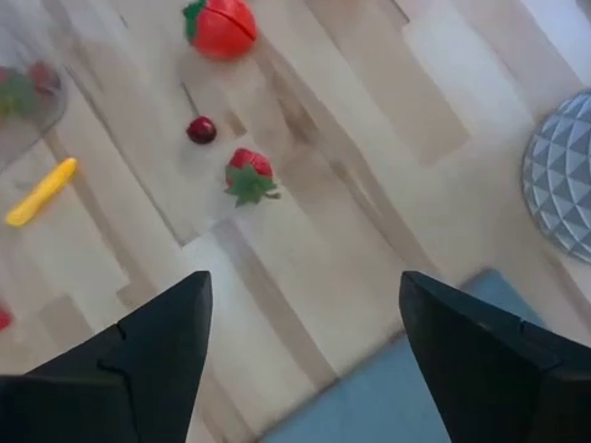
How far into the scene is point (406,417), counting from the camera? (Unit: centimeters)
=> 27.4 centimeters
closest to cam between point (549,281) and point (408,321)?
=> point (408,321)
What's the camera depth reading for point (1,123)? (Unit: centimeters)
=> 29.2 centimeters
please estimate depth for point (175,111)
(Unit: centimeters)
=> 29.4 centimeters
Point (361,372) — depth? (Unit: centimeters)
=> 27.7 centimeters
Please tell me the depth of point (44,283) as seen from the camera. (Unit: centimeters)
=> 28.6 centimeters
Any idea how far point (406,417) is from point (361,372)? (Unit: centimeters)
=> 4.2 centimeters
